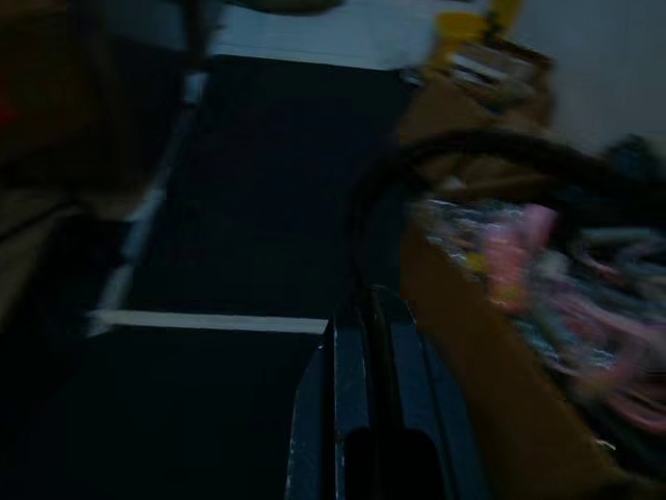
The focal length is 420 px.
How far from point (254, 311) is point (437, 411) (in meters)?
0.857

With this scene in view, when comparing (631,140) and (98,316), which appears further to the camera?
(98,316)

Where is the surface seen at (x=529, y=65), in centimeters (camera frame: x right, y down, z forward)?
(48.8, -44.3, 105.5)

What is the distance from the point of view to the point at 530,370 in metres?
0.534

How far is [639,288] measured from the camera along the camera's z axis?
56.6 centimetres

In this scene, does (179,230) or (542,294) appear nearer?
(542,294)

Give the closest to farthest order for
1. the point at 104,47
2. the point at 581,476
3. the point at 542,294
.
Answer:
1. the point at 581,476
2. the point at 542,294
3. the point at 104,47

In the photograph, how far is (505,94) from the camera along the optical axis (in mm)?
1019

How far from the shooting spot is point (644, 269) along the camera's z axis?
57.9 cm

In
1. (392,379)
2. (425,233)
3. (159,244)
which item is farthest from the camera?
(159,244)

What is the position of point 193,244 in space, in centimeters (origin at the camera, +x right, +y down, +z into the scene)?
(-33.1, 0.1, 101.3)

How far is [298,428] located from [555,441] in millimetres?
567

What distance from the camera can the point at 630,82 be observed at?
0.892 m

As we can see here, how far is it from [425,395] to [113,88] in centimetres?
100.5

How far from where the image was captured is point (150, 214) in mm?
1070

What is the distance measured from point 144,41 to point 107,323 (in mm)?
653

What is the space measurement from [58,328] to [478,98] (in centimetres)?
105.6

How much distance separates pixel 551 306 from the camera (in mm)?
581

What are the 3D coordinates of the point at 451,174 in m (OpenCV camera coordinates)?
(0.304, -0.178, 1.094)

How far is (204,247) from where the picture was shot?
3.315 feet

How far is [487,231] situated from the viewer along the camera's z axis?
1.985 feet

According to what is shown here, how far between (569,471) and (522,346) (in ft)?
0.492

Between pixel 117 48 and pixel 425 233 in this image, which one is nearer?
pixel 425 233
